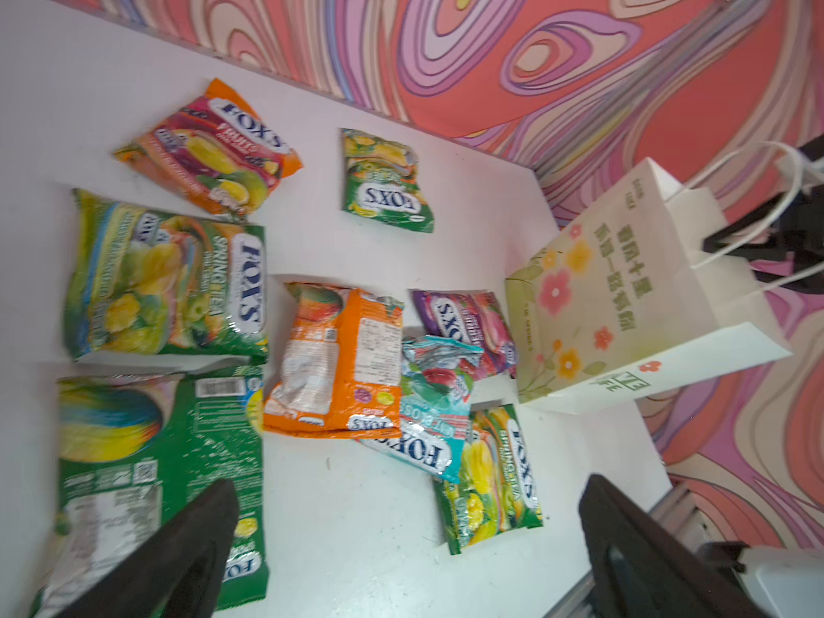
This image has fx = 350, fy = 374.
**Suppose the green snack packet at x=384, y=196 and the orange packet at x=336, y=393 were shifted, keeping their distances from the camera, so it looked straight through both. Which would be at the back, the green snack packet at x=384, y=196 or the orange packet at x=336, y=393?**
the green snack packet

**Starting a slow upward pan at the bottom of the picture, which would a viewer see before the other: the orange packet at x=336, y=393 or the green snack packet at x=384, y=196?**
the orange packet

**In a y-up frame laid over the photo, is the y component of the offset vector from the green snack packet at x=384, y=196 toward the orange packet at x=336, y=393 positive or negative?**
negative

